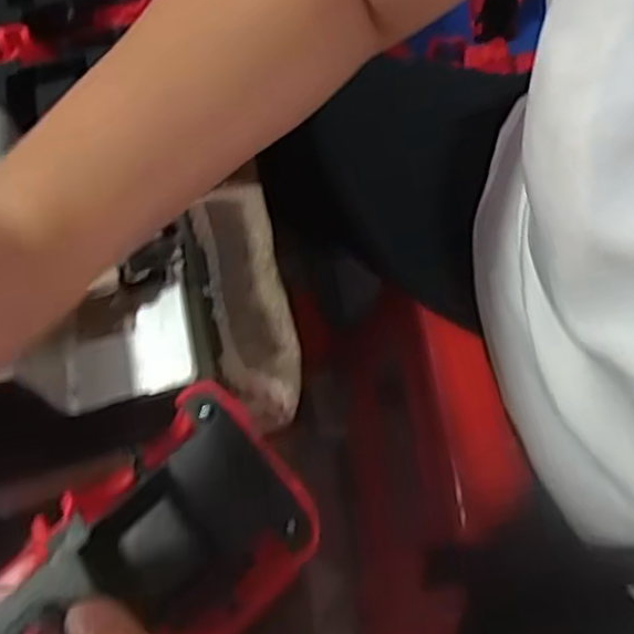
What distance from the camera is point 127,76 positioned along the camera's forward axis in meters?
0.218

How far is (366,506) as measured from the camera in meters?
0.905

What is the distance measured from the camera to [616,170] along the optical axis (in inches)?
8.04

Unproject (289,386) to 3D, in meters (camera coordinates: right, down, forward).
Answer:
(-0.013, 0.029, 0.395)

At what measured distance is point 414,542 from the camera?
0.894 metres

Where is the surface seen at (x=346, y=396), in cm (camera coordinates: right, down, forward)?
(3.7, 7.9, 92.5)

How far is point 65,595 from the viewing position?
30.4 cm

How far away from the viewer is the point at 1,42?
0.396 meters

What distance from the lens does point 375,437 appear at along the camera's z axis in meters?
0.919

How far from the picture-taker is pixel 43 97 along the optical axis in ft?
1.282

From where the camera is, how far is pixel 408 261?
637 mm

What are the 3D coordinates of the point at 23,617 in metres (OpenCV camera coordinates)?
(-0.104, 0.100, 0.302)

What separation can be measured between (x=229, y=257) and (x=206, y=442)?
0.409 feet
